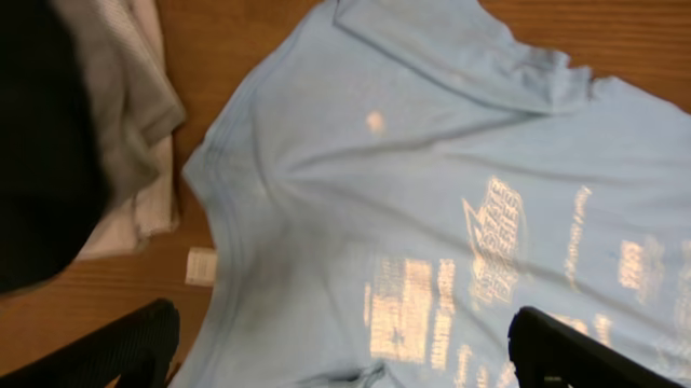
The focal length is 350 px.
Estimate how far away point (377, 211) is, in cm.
30.1
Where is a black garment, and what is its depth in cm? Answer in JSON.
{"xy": [54, 192], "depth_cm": 18.9}
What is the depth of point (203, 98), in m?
0.28
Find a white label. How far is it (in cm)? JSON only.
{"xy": [202, 257], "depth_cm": 28.7}
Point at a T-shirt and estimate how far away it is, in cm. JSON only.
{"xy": [439, 183], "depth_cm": 30.6}
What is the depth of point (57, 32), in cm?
20.1
